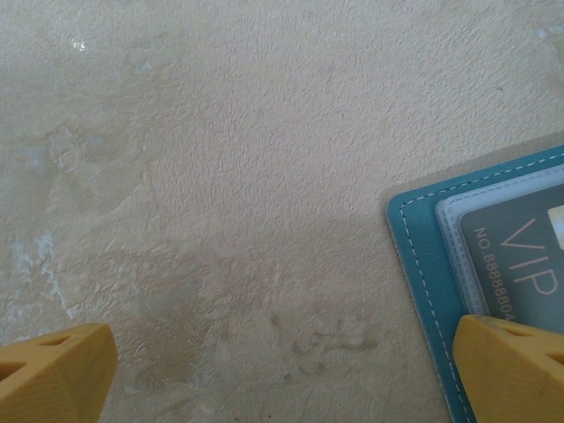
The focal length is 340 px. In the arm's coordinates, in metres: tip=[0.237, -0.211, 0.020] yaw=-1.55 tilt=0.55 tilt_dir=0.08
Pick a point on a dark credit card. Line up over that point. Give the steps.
Dark credit card: at (514, 237)
Where the gripper would land: (282, 328)
Offset right in the picture ≈ 0.061 m
Offset up in the picture ≈ 0.027 m
Picture right, in the arm's axes = (cos(yaw), sin(yaw)) = (cos(-1.55), sin(-1.55)) = (0.021, -1.000)
Picture up, in the arm's axes = (-sin(yaw), cos(yaw)) = (1.000, 0.021)
Move = offset right × picture right + offset up × picture up = 0.061 × (0.021, -1.000) + 0.027 × (1.000, 0.021) = (0.028, -0.060) m
Target = tip + move = (0.237, -0.211) + (0.028, -0.060) = (0.265, -0.271) m
Length of the move = √(0.028² + (-0.060)²) = 0.066 m
Lined up before moving (within 0.02 m)? 0.066 ≥ 0.02, so no
